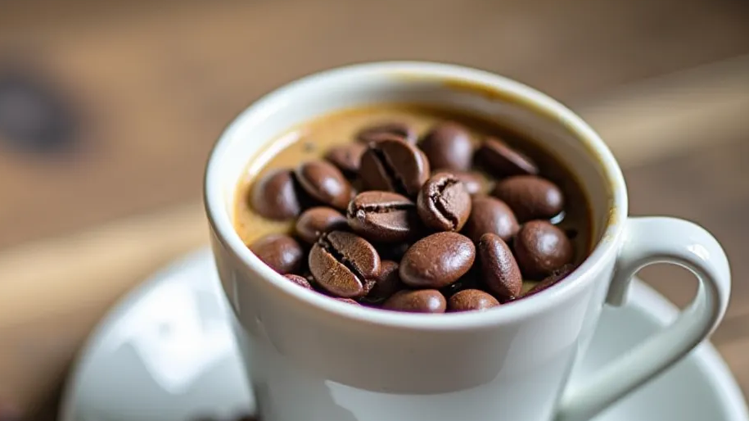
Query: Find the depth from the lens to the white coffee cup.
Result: Maybe 347 mm.
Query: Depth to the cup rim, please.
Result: I'd estimate 380 mm.
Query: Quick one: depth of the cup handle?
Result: Depth: 369 mm.
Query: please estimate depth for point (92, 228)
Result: Around 486 mm.
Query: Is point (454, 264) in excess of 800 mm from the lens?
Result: No.
